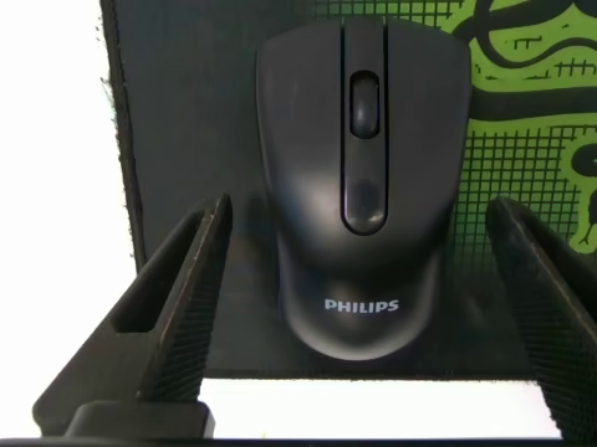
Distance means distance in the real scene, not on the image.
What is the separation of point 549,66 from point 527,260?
7.0 centimetres

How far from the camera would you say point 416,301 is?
4.33 inches

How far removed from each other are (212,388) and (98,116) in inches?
4.33

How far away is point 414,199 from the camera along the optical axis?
0.325 feet

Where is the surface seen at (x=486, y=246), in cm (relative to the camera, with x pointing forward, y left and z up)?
(13.7, -6.6, -0.8)

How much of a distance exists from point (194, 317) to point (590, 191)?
0.131m

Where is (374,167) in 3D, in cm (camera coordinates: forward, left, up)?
(9.8, -1.9, 1.4)

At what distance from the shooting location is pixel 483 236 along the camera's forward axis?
0.136 meters

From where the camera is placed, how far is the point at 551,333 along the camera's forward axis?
0.262 ft

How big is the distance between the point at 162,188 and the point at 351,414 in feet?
0.377

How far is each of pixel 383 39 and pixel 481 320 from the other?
0.106 meters

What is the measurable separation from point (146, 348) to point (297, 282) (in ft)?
0.160

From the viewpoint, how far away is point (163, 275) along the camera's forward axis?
91 mm

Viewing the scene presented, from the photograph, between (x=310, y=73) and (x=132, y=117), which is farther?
(x=132, y=117)

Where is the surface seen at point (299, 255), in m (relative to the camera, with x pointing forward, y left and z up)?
(0.107, 0.000, -0.008)

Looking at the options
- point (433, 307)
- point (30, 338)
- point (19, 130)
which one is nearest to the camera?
point (433, 307)

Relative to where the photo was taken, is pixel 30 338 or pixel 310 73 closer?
pixel 310 73

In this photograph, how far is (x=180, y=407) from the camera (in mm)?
62

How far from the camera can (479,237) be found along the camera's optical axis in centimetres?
13.6

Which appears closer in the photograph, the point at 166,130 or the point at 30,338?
the point at 166,130

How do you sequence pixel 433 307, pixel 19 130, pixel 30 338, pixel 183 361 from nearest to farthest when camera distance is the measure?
pixel 183 361 → pixel 433 307 → pixel 19 130 → pixel 30 338

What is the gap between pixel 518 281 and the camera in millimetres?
94

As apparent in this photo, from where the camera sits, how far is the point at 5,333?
0.164m
